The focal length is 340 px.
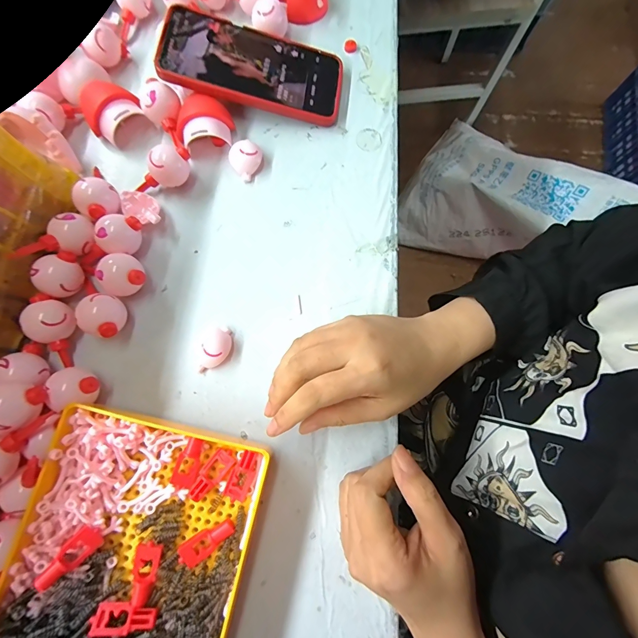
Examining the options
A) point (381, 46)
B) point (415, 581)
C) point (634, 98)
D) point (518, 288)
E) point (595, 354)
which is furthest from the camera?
point (634, 98)

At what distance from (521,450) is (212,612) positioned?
0.237 m

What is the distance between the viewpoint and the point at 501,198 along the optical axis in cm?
84.3

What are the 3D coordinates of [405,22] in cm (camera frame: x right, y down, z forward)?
(19.9, -68.0, 78.1)

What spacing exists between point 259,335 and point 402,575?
19.0 cm

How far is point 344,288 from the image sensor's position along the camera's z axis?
30.1cm

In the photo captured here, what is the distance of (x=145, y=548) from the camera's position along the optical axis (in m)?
0.232

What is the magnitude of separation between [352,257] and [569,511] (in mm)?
231

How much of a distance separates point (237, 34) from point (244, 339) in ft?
0.940

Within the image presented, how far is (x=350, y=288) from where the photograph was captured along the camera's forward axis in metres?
0.302

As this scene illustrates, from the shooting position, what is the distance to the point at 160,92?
30.7 centimetres

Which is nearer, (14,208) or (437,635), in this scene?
(437,635)

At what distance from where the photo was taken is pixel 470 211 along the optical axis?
3.112 feet

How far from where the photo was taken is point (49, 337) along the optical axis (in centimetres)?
26.8

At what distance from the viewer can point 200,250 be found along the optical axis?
0.307m

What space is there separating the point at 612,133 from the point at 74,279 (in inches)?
62.06

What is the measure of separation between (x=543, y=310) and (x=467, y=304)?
69 millimetres

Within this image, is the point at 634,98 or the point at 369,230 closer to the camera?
the point at 369,230

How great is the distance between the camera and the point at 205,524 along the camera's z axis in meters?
0.247

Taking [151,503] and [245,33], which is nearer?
[151,503]

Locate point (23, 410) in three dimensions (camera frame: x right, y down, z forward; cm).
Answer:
(-20.4, 6.3, 23.5)

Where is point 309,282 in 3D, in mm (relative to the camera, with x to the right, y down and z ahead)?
(-9, -33, 302)

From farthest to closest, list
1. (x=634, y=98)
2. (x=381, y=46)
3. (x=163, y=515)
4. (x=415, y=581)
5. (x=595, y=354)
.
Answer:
(x=634, y=98)
(x=381, y=46)
(x=163, y=515)
(x=595, y=354)
(x=415, y=581)
